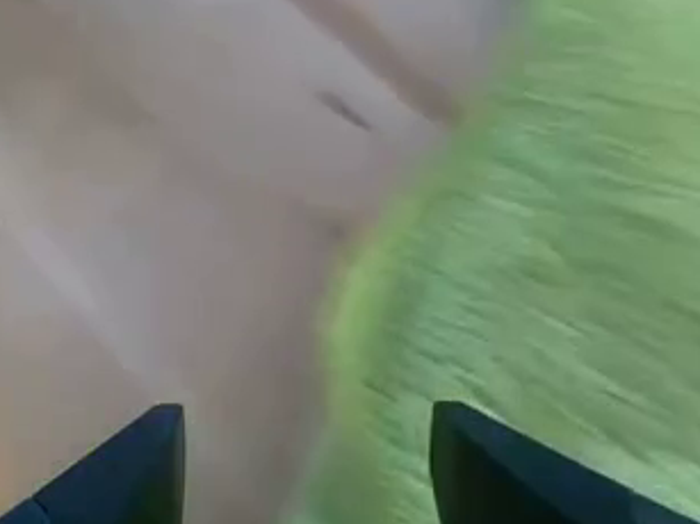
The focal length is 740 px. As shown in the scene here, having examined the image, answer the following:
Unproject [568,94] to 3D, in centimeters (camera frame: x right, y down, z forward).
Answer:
(4.7, -3.7, 17.4)

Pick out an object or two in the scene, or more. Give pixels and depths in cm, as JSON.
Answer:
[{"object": "lime green towel", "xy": [644, 238], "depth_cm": 16.4}]

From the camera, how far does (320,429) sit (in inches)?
6.00

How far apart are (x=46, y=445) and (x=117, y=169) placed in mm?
66

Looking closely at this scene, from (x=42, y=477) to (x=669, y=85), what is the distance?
6.31 inches

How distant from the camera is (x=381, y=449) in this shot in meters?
0.151

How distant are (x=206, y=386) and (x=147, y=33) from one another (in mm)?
90

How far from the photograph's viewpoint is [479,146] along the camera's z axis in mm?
171

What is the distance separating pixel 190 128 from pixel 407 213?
0.179ft

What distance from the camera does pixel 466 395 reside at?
154 mm

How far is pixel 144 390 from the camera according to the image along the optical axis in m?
0.155

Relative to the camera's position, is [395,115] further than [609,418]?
Yes

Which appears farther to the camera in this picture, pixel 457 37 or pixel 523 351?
pixel 457 37

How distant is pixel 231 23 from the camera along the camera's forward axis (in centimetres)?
18.2

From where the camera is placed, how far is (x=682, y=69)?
175 mm

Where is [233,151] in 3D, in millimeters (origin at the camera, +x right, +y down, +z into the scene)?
(-27, -26, 172)

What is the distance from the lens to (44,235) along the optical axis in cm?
16.6
